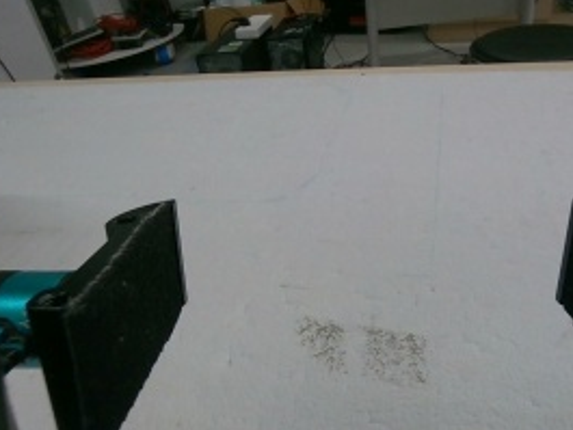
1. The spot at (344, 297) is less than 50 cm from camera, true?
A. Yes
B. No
A. Yes
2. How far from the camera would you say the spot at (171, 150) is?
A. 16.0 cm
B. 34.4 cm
B. 34.4 cm
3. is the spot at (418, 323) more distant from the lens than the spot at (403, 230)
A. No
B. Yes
A. No
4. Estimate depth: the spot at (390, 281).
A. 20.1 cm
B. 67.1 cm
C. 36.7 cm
A. 20.1 cm
